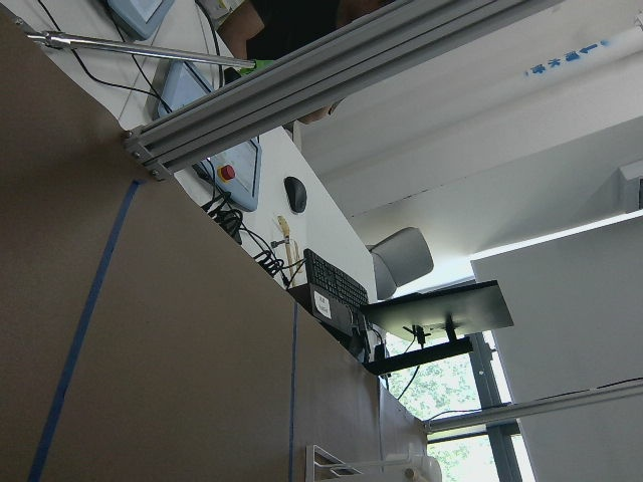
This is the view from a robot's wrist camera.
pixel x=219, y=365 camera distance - 61.0 cm
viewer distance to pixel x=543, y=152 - 222.6 cm
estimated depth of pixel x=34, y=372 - 38.3 cm
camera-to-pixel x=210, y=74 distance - 106.8 cm
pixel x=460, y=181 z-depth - 235.0 cm
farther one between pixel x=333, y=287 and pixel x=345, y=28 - pixel x=333, y=287
